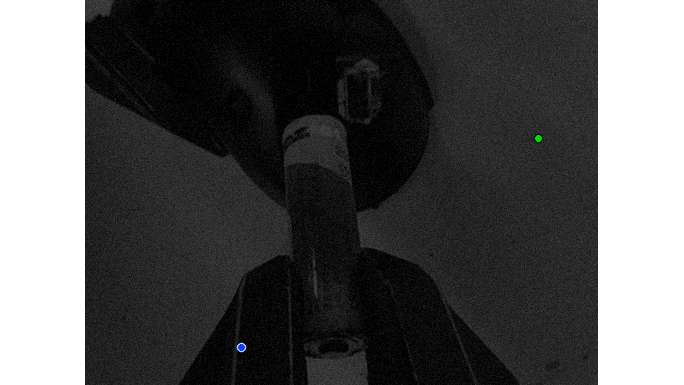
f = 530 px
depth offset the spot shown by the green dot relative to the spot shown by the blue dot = 0.10 metres
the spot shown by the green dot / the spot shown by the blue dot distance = 0.13 metres
